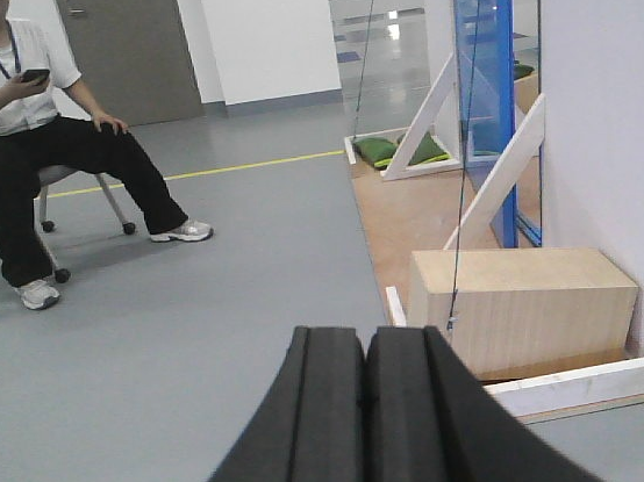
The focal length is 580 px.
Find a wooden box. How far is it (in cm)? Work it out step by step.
Position in the image: (522, 307)
Edges: (520, 249), (523, 377)
Size in pixels = √((523 − 520)² + (377 − 249)²) = 128 px
Real size ≈ 30.6 cm
Distance from the camera = focal length × real size ÷ size in pixels = 580 × 30.6 ÷ 128 = 138.7 cm
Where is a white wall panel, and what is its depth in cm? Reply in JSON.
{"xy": [621, 131], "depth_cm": 129.6}
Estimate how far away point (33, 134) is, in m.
2.058
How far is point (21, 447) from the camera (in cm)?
147.0
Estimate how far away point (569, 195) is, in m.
1.627
